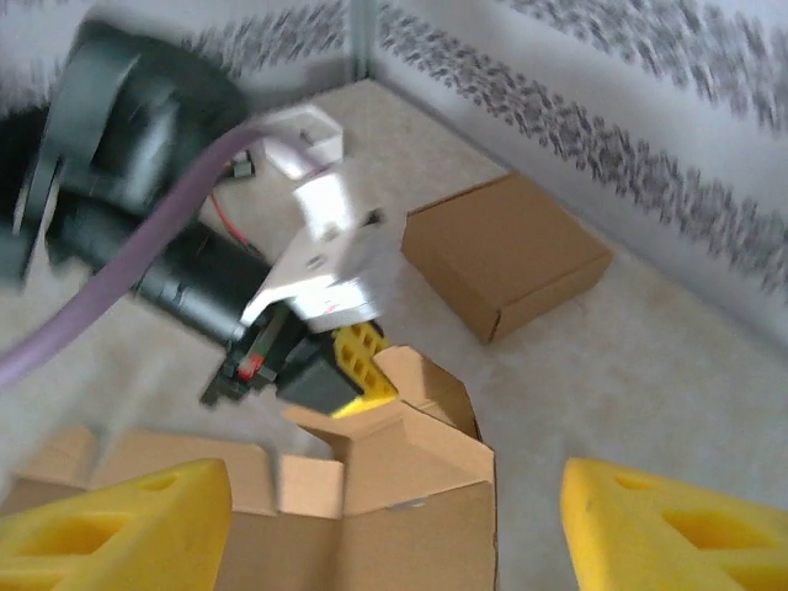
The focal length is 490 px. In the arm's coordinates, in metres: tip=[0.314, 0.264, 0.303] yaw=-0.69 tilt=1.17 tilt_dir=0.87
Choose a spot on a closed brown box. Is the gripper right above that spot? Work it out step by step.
Closed brown box: pixel (504, 254)
Where the gripper would land: below the image
Error right in the image ≈ 0.112 m
Error up in the image ≈ 0.312 m
Image right, in the arm's axes = (cos(yaw), sin(yaw)) = (cos(-0.69), sin(-0.69)) = (0.771, -0.637)
Image up, in the arm's axes = (-sin(yaw), cos(yaw)) = (0.637, 0.771)
Move = error right × image right + error up × image up = 0.112 × (0.771, -0.637) + 0.312 × (0.637, 0.771) = (0.285, 0.169) m
Goal = tip + move = (0.314, 0.264) + (0.285, 0.169) = (0.599, 0.433) m
Length of the move = √(0.285² + 0.169²) = 0.331 m
Lined up (within 0.02 m)? 0.331 ≥ 0.02, so no
